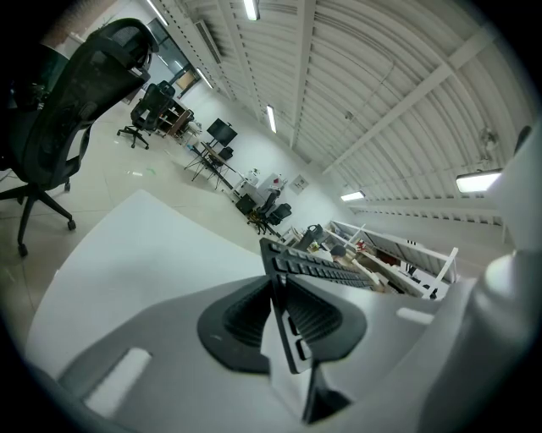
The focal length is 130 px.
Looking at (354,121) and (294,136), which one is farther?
(294,136)

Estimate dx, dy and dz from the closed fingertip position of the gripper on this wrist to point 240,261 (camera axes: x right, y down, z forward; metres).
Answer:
(-0.126, 0.117, 0.327)

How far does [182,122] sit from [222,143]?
158.6cm

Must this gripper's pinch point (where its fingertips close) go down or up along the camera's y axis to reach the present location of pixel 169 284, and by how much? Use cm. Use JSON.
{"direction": "down", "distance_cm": 8.4}

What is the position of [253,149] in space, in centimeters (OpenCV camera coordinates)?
(-69.2, -233.7, 428.8)

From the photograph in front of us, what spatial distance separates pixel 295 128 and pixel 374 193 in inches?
107.04

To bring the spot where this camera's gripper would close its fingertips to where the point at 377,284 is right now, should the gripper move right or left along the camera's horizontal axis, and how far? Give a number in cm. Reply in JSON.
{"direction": "right", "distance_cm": 133.5}

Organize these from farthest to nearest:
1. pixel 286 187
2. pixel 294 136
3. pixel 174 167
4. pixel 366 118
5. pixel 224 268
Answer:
pixel 286 187
pixel 294 136
pixel 174 167
pixel 366 118
pixel 224 268

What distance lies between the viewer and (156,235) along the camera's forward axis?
240 millimetres

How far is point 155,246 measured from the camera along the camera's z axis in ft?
0.723

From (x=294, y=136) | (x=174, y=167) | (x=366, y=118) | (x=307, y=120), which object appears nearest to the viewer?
(x=366, y=118)

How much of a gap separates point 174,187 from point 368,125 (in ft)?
10.625

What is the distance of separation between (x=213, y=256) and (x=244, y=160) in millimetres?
4535

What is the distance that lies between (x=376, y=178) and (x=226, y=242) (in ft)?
10.591

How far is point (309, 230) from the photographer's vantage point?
1528 mm

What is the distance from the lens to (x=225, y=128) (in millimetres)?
4025

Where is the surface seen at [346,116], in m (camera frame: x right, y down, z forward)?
(1.243, -1.656, 1.674)

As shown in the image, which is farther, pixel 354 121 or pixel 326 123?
pixel 326 123

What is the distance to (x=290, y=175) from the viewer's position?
14.063ft

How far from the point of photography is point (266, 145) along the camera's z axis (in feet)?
14.070

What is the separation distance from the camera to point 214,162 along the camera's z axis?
161.30 inches

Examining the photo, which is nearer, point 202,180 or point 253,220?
point 202,180

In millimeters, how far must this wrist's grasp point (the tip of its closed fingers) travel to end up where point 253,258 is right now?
443

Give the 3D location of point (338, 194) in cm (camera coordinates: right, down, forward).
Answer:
(230.8, -68.5, 423.0)

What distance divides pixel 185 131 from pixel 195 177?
2909 mm

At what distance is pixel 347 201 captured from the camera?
4.235 metres

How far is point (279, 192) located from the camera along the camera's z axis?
3135 millimetres
